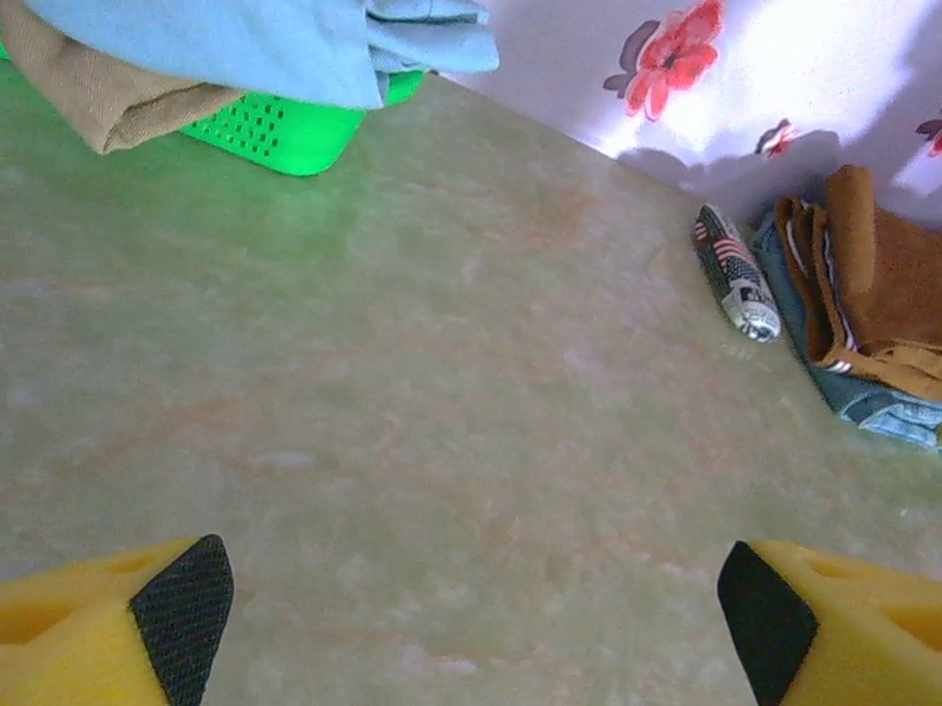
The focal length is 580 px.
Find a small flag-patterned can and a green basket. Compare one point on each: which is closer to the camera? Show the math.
Small flag-patterned can: pixel (738, 274), depth ≈ 53.2 cm
Green basket: pixel (289, 131), depth ≈ 34.4 cm
Comparison: 34.4 < 53.2
Closer: green basket
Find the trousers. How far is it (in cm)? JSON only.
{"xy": [882, 280], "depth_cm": 55.1}
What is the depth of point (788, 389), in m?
0.52
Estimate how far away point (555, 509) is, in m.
0.33
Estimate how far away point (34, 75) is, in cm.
24.9
